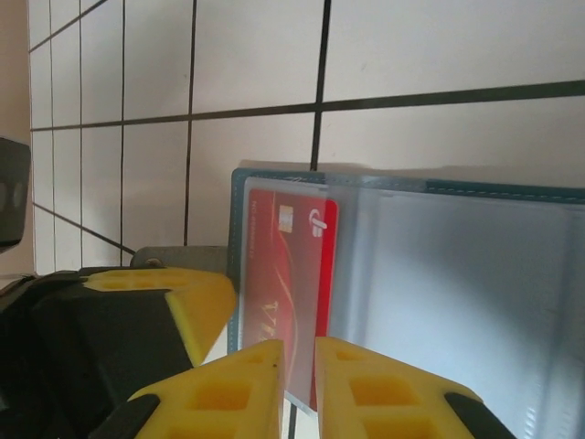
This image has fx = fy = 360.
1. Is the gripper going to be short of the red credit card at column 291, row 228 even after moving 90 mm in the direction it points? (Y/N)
N
